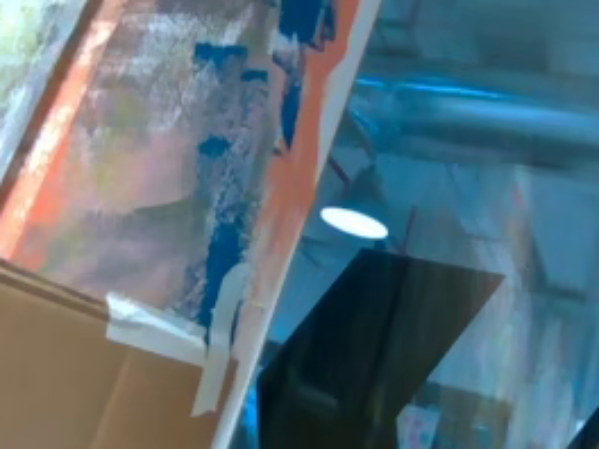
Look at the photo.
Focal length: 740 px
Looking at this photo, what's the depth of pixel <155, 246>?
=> Depth: 799 millimeters.
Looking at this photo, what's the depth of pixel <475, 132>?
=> Depth: 1012 millimeters.
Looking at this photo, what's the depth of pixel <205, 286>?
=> Depth: 885 millimeters.
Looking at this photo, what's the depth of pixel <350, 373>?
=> Depth: 961 millimeters.
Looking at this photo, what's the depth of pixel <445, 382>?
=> Depth: 905 millimeters.
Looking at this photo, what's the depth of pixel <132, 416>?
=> Depth: 801 millimeters.
